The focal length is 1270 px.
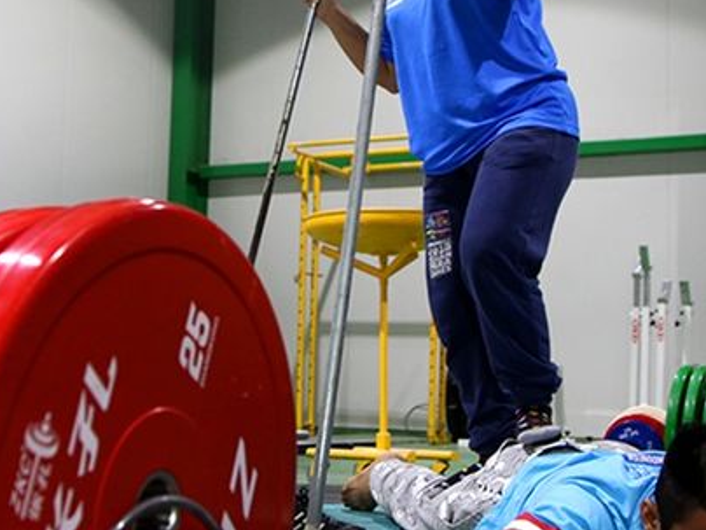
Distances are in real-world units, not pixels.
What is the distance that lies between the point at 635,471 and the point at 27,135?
653 cm

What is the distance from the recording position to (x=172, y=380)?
1.03 m

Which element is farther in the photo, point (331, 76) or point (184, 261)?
point (331, 76)

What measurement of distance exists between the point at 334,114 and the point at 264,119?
1.74ft

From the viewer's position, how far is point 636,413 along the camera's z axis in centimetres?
442

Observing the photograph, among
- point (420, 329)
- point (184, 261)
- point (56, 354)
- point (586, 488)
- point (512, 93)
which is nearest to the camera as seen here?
point (56, 354)

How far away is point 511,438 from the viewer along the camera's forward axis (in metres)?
3.11

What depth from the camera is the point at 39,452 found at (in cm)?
86

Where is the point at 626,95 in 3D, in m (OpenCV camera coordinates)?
(1.71, -1.07, 8.60)

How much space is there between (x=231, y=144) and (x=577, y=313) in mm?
2856

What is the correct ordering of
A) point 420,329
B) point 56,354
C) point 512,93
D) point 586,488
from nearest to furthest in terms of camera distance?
point 56,354, point 586,488, point 512,93, point 420,329

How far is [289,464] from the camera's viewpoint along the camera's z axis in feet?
3.95

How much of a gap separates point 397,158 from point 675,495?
694cm

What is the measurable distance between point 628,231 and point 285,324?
2.39 meters

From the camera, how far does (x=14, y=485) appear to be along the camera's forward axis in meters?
0.84

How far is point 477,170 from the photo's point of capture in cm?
319

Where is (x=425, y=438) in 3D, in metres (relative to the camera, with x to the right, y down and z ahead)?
(0.45, 1.11, 8.25)

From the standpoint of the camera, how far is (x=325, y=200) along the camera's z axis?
9.19m

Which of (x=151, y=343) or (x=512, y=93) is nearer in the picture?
(x=151, y=343)

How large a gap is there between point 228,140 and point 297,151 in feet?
5.29

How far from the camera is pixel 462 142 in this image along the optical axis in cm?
319

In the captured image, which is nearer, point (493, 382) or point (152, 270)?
point (152, 270)

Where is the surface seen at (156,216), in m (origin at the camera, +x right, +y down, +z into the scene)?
(-0.16, -0.04, 1.00)
